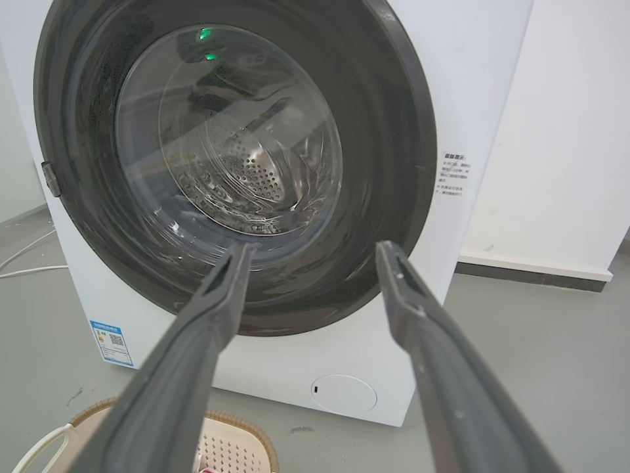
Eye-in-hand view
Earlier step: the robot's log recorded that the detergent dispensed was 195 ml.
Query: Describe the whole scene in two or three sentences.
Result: A white front-loading washing machine with a dark-rimmed round door stands on a grey floor near white walls. Two grey gripper fingers reach in from the bottom of the view, spread apart. A light-coloured basket with holes in its side sits on the floor at the lower left.
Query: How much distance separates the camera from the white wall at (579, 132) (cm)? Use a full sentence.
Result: From the viewpoint of this photo, the white wall at (579, 132) is 81.9 centimeters away.
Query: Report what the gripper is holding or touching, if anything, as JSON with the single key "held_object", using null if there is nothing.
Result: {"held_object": null}
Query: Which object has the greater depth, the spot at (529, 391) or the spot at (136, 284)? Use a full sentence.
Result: Measured from the camera, the farther of the spot at (529, 391) and the spot at (136, 284) is the spot at (529, 391).
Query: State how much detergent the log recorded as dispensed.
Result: 195 ml
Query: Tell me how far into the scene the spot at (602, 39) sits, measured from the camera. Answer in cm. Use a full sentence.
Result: The photo places the spot at (602, 39) at a depth of 71.8 centimeters.
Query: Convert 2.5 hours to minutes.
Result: 150 minutes
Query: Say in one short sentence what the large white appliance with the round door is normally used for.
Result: It is normally used for washing clothes.
